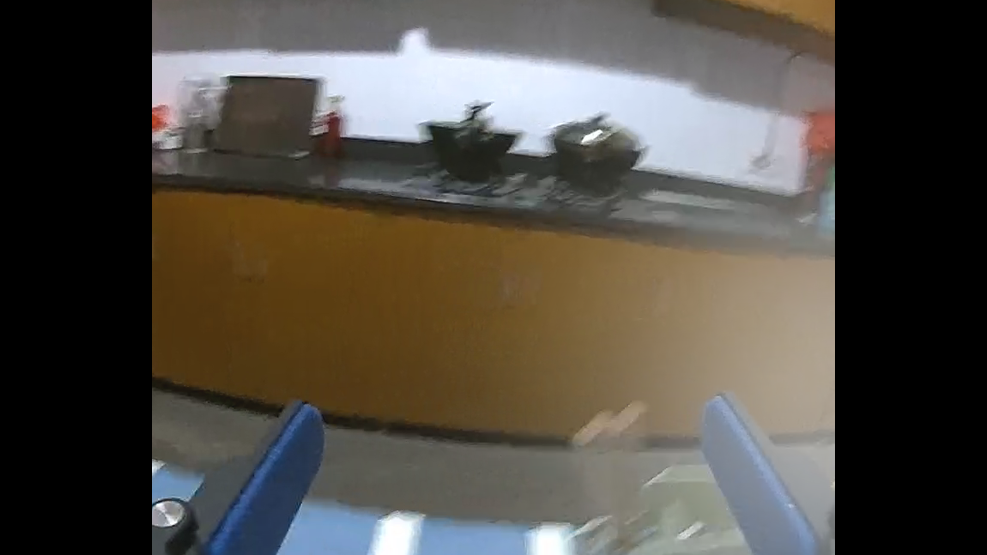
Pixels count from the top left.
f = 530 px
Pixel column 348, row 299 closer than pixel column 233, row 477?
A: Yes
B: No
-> B
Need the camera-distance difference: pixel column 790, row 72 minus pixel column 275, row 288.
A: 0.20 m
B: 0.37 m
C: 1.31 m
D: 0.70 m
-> B
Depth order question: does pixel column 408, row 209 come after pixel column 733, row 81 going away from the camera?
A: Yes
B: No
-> B
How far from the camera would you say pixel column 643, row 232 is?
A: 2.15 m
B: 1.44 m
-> B
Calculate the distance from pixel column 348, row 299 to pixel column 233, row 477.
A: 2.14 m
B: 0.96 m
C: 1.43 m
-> C
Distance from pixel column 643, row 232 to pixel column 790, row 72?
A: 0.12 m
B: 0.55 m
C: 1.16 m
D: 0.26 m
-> C
